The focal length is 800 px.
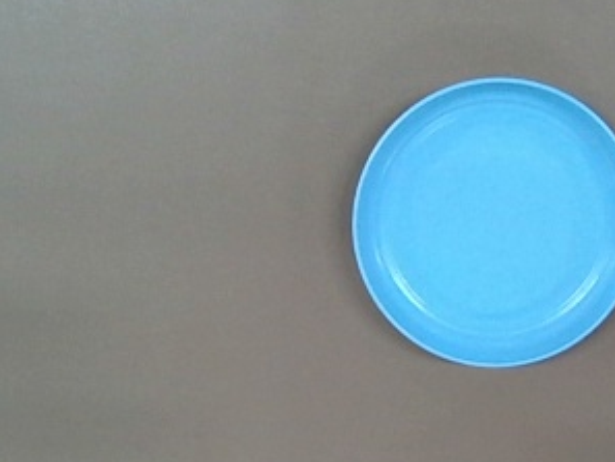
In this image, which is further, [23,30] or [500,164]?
[23,30]

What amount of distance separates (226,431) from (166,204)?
17.7 centimetres

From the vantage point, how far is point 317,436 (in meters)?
0.61

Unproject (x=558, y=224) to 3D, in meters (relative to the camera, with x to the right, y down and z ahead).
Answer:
(0.173, -0.005, 0.542)

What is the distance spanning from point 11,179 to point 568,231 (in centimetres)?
39.8

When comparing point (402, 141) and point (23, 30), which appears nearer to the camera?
point (402, 141)

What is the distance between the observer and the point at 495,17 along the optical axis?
541 mm

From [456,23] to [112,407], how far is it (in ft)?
1.25

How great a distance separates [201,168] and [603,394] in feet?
1.09

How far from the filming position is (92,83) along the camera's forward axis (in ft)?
1.97

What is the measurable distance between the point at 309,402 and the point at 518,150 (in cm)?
24.1

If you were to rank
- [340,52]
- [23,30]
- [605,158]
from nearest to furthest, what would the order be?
[605,158]
[340,52]
[23,30]

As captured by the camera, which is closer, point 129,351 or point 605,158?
point 605,158

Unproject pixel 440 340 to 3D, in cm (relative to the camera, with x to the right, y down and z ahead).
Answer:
(9.4, 7.8, 56.2)

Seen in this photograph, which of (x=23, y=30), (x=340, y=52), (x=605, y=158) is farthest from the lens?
(x=23, y=30)

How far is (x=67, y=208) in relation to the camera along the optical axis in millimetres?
616

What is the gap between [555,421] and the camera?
57.0 centimetres

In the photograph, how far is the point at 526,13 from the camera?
21.14 inches

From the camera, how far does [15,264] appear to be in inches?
24.77

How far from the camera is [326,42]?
56.5cm

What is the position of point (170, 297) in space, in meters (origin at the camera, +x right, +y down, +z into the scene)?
(-0.099, 0.050, 0.611)

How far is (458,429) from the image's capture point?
1.917 ft

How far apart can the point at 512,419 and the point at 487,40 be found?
0.889 feet
